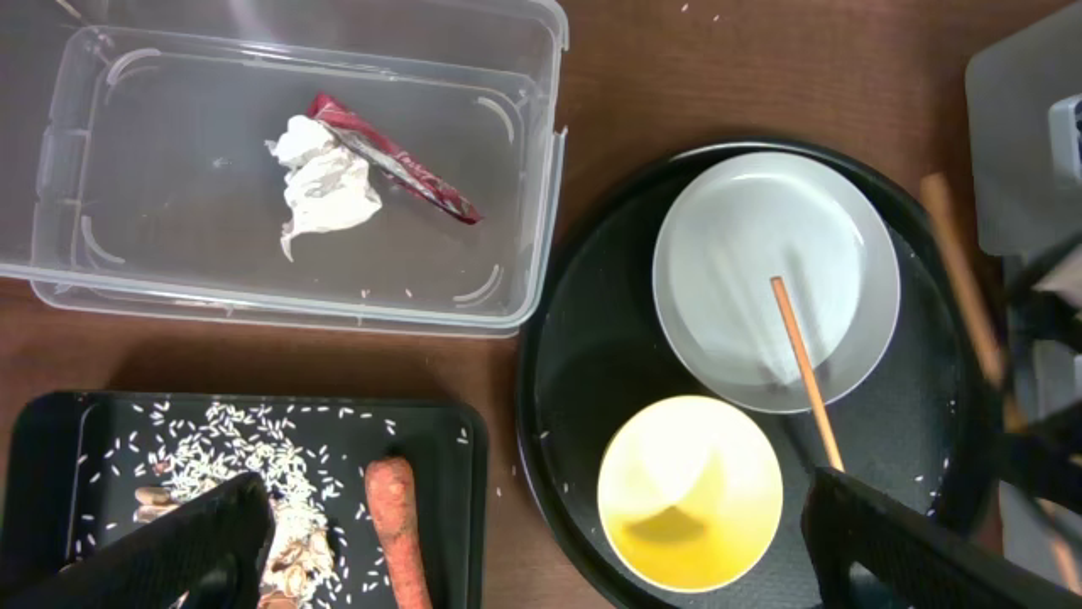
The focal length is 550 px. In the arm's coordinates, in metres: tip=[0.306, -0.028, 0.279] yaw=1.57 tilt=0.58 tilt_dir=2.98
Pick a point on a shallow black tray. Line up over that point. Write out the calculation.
Shallow black tray: at (73, 423)
Spot straight below the gripper: (493, 402)
Offset right in the picture ~ -0.261 m
Offset up in the picture ~ -0.016 m
Picture right, in the arm's axes = (cos(yaw), sin(yaw)) = (cos(1.57), sin(1.57)) = (0.001, 1.000)
Picture up, in the arm's axes = (-sin(yaw), cos(yaw)) = (-1.000, 0.001)
Move = offset right * picture right + offset up * picture up = -0.261 * (0.001, 1.000) + (-0.016) * (-1.000, 0.001) = (0.016, -0.261) m
Target = tip + move = (0.306, -0.028) + (0.016, -0.261) = (0.322, -0.289) m
Length of the move = sqrt(0.016**2 + (-0.261)**2) = 0.261 m
Lined up before the move (within 0.02 m)? 0.261 >= 0.02, so no
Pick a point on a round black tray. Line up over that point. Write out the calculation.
Round black tray: at (599, 366)
Spot straight below the gripper: (493, 402)
Offset right in the picture ~ 0.074 m
Offset up in the picture ~ 0.025 m
Picture right, in the arm's axes = (cos(yaw), sin(yaw)) = (cos(1.57), sin(1.57)) = (0.001, 1.000)
Picture up, in the arm's axes = (-sin(yaw), cos(yaw)) = (-1.000, 0.001)
Move = offset right * picture right + offset up * picture up = 0.074 * (0.001, 1.000) + 0.025 * (-1.000, 0.001) = (-0.025, 0.074) m
Target = tip + move = (0.306, -0.028) + (-0.025, 0.074) = (0.281, 0.046) m
Length of the move = sqrt((-0.025)**2 + 0.074**2) = 0.078 m
Lined up before the move (within 0.02 m)? 0.078 >= 0.02, so no
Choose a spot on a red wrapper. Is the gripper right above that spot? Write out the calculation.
Red wrapper: at (350, 129)
Spot straight below the gripper: (493, 402)
Offset right in the picture ~ -0.097 m
Offset up in the picture ~ 0.175 m
Picture right, in the arm's axes = (cos(yaw), sin(yaw)) = (cos(1.57), sin(1.57)) = (0.001, 1.000)
Picture up, in the arm's axes = (-sin(yaw), cos(yaw)) = (-1.000, 0.001)
Move = offset right * picture right + offset up * picture up = -0.097 * (0.001, 1.000) + 0.175 * (-1.000, 0.001) = (-0.175, -0.097) m
Target = tip + move = (0.306, -0.028) + (-0.175, -0.097) = (0.131, -0.125) m
Length of the move = sqrt((-0.175)**2 + (-0.097)**2) = 0.200 m
Lined up (within 0.02 m)? 0.200 >= 0.02, so no
